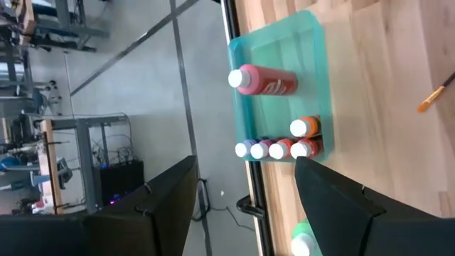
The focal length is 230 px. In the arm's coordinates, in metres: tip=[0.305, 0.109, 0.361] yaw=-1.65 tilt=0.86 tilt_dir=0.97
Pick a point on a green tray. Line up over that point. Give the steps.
Green tray: at (285, 46)
Where the gripper would land: (395, 148)
Offset right in the picture ~ -0.176 m
Offset up in the picture ~ 0.205 m
Picture right, in the arm's axes = (cos(yaw), sin(yaw)) = (cos(-1.65), sin(-1.65)) = (-0.079, -0.997)
Picture up, in the arm's axes = (-sin(yaw), cos(yaw)) = (0.997, -0.079)
Move = offset right * picture right + offset up * picture up = -0.176 * (-0.079, -0.997) + 0.205 * (0.997, -0.079) = (0.218, 0.159) m
Target = tip + move = (0.305, 0.109) + (0.218, 0.159) = (0.523, 0.268) m
Length of the move = sqrt(0.218**2 + 0.159**2) = 0.270 m
Already lined up (within 0.02 m)? 0.270 >= 0.02, so no
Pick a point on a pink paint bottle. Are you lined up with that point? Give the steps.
Pink paint bottle: at (257, 80)
Where the gripper would land: (395, 148)
Offset right in the picture ~ -0.152 m
Offset up in the picture ~ 0.107 m
Picture right, in the arm's axes = (cos(yaw), sin(yaw)) = (cos(-1.65), sin(-1.65)) = (-0.079, -0.997)
Picture up, in the arm's axes = (-sin(yaw), cos(yaw)) = (0.997, -0.079)
Move = offset right * picture right + offset up * picture up = -0.152 * (-0.079, -0.997) + 0.107 * (0.997, -0.079) = (0.119, 0.143) m
Target = tip + move = (0.305, 0.109) + (0.119, 0.143) = (0.424, 0.252) m
Length of the move = sqrt(0.119**2 + 0.143**2) = 0.186 m
Lined up (within 0.02 m)? 0.186 >= 0.02, so no
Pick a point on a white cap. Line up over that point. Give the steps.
White cap: at (239, 78)
Where the gripper would land: (395, 148)
Offset right in the picture ~ -0.165 m
Offset up in the picture ~ 0.107 m
Picture right, in the arm's axes = (cos(yaw), sin(yaw)) = (cos(-1.65), sin(-1.65)) = (-0.079, -0.997)
Picture up, in the arm's axes = (-sin(yaw), cos(yaw)) = (0.997, -0.079)
Move = offset right * picture right + offset up * picture up = -0.165 * (-0.079, -0.997) + 0.107 * (0.997, -0.079) = (0.120, 0.156) m
Target = tip + move = (0.305, 0.109) + (0.120, 0.156) = (0.425, 0.265) m
Length of the move = sqrt(0.120**2 + 0.156**2) = 0.197 m
Already lined up (within 0.02 m)? 0.197 >= 0.02, so no
